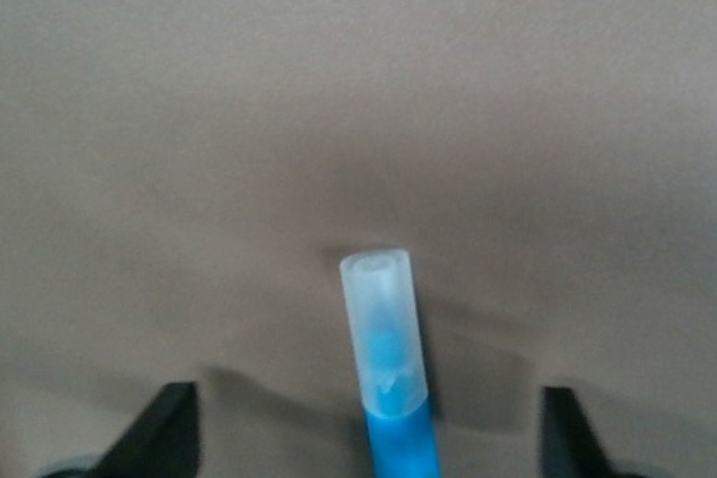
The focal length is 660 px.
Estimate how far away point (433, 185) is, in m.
0.15
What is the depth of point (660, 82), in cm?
14.1
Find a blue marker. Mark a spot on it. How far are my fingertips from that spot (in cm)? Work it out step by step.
Where the fingertips would meet: pixel (376, 409), depth ≈ 16.4 cm
Blue marker: pixel (395, 431), depth ≈ 15.1 cm
Forward = object depth - fingertip depth = 15.1 - 16.4 = -1.3 cm
Right of the fingertips ≈ 0.5 cm
Down from the fingertips ≈ 0.0 cm
Distance = sqrt(forward^2 + right^2 + down^2) = sqrt((-1.3)^2 + 0.5^2 + 0.0^2) = 1.4 cm
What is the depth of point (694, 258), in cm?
14.9
